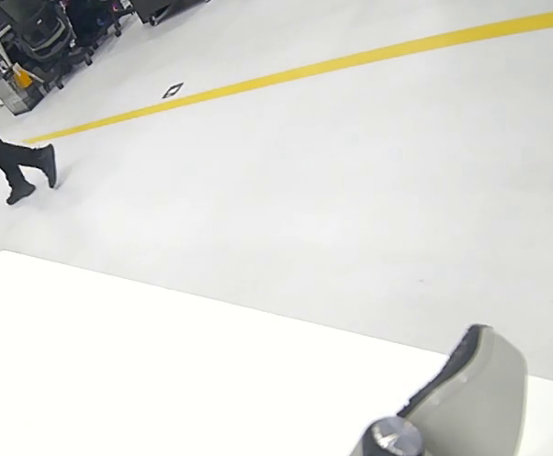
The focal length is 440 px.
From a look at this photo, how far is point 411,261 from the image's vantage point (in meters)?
1.151

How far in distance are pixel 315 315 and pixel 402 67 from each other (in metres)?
1.064

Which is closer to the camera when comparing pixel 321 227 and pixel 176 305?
pixel 176 305

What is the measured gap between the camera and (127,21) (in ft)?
12.560

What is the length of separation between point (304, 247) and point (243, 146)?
2.273 feet

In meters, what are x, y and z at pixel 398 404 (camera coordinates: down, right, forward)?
(0.112, 0.079, 0.287)

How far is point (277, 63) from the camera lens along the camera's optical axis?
220.5cm

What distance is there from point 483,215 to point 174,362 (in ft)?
3.229

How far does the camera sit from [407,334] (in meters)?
1.014

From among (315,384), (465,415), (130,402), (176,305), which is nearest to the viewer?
(465,415)

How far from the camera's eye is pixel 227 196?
65.54 inches

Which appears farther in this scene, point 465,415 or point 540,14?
point 540,14

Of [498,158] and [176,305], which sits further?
[498,158]

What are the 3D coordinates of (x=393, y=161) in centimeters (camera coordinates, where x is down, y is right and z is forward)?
(-20.1, 34.0, 144.5)

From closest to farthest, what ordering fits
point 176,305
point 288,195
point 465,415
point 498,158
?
point 465,415 → point 176,305 → point 498,158 → point 288,195

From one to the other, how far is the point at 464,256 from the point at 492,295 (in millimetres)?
126

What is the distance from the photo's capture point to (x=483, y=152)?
1.313 m

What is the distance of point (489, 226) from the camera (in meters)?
1.136

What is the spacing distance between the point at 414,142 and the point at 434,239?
0.399 metres

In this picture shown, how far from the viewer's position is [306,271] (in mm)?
1263

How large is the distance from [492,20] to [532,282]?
112.5cm

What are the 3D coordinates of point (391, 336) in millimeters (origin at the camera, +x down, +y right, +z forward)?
(238, 256, 1025)

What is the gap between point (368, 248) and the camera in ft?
4.061
